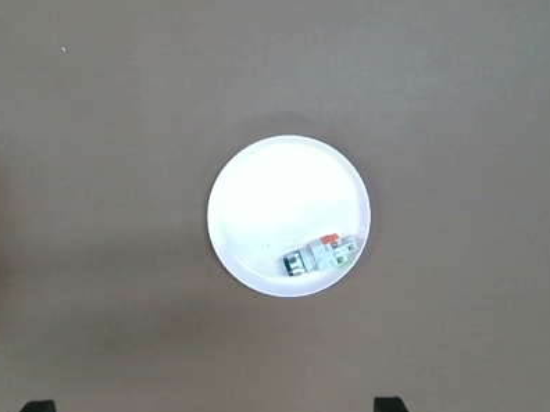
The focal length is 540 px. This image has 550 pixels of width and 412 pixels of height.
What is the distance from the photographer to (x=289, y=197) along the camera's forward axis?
24.57 inches

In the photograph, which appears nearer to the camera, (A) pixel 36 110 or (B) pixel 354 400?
(A) pixel 36 110

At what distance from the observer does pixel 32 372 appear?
641mm

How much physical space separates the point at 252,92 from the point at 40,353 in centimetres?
40.4

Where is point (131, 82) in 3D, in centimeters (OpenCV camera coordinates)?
(-16.4, -14.1, 60.8)

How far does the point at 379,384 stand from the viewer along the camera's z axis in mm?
651

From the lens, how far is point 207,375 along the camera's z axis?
0.65 metres

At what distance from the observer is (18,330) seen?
2.083ft

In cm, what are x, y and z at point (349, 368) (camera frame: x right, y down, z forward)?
(8.9, 19.6, 64.8)

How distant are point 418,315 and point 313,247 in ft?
0.51

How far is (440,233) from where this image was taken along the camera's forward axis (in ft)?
2.08

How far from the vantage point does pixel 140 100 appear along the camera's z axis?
61.1 centimetres

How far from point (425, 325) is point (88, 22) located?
526mm

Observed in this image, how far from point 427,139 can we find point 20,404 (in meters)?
0.58

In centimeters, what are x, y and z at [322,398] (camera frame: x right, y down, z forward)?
(5.8, 23.5, 65.2)

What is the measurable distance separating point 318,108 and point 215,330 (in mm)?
288

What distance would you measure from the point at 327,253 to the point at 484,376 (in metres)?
0.25

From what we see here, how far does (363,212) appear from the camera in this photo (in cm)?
62.2

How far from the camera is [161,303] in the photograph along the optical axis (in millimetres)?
635

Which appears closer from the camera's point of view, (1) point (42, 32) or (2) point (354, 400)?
(1) point (42, 32)
